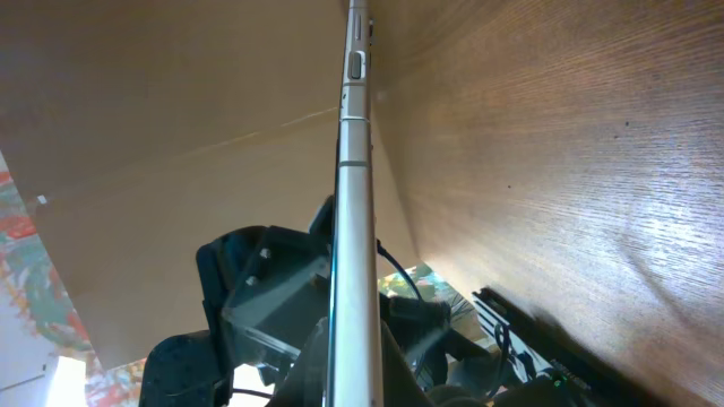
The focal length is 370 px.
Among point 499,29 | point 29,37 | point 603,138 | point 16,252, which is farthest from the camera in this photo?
point 16,252

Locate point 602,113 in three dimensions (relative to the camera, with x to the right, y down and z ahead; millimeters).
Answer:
(152, -55, 227)

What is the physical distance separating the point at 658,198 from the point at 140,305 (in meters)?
0.943

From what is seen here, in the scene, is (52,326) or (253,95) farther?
(52,326)

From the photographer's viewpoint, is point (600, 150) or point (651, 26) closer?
point (651, 26)

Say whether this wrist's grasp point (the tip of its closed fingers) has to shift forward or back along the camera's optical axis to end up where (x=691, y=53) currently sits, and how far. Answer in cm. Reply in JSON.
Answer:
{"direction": "forward", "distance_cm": 7.4}

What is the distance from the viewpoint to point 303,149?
0.818 meters

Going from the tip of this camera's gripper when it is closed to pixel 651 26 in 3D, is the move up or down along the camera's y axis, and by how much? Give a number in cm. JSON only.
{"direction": "up", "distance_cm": 12.3}

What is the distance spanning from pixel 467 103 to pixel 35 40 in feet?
2.871

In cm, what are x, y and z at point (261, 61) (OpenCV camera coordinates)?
(-20.7, -30.3, 78.5)

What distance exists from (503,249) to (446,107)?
0.181 meters

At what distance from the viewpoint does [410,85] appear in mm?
539

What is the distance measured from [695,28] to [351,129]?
17.5 centimetres

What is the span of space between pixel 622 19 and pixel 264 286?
250 mm

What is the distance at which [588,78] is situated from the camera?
22.9cm

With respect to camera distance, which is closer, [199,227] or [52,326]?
[199,227]

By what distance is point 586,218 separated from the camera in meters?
0.273

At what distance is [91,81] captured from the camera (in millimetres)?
757

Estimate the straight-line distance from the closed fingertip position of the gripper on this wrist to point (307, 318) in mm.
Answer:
169

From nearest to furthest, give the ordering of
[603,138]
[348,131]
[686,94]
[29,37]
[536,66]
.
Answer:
[348,131] < [686,94] < [603,138] < [536,66] < [29,37]

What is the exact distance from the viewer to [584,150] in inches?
9.91

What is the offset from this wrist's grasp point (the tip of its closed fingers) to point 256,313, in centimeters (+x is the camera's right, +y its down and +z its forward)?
(-6.3, 3.4, 13.2)

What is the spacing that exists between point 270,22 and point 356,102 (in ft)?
2.548

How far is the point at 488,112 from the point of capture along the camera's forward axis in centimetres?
35.8

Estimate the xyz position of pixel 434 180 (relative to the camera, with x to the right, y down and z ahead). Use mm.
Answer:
(119, -35, 573)

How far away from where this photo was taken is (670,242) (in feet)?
0.694

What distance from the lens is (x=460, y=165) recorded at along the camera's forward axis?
46.2 cm
